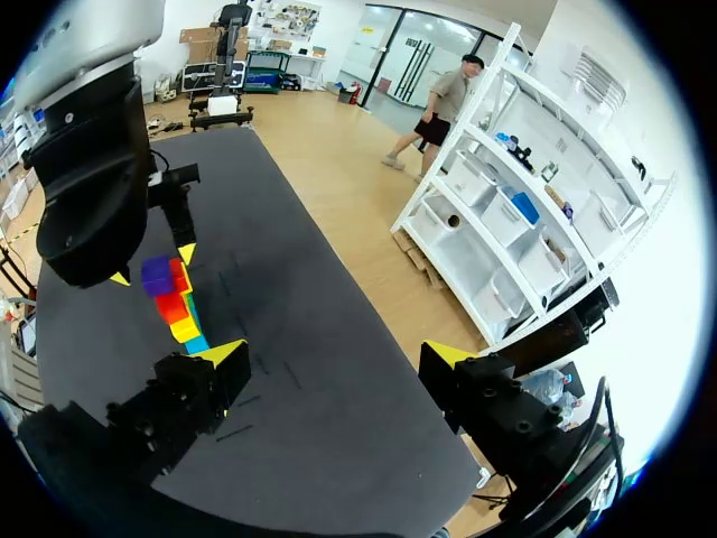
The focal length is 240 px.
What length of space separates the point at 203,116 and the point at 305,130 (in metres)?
1.13

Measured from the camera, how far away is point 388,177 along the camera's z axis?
2222 mm

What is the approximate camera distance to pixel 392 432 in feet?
0.96

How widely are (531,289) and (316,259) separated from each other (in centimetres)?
120.7

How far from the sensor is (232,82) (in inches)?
80.73

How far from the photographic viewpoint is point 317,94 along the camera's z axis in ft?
10.77

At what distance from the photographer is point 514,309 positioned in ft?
3.72

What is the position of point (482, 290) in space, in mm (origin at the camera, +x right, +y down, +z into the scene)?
(877, 188, 1302)

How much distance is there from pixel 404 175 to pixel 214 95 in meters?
2.15

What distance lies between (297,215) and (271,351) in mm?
289

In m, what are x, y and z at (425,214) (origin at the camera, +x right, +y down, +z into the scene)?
(0.543, -0.308, 1.485)

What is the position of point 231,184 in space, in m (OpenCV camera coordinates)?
(-0.261, -0.179, 0.489)

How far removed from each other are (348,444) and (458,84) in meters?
2.33

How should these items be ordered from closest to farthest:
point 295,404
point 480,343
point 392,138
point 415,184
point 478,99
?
1. point 295,404
2. point 478,99
3. point 480,343
4. point 415,184
5. point 392,138

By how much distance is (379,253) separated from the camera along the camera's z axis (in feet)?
5.16

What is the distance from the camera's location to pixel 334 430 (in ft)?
0.90

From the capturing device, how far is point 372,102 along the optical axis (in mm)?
3336

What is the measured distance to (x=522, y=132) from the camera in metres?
1.06

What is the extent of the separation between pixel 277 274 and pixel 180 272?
7.49 inches

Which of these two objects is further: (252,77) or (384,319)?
(252,77)

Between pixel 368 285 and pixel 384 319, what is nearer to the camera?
pixel 384 319

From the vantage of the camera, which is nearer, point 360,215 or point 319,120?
point 360,215

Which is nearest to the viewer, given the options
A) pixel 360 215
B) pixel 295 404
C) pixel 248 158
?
pixel 295 404
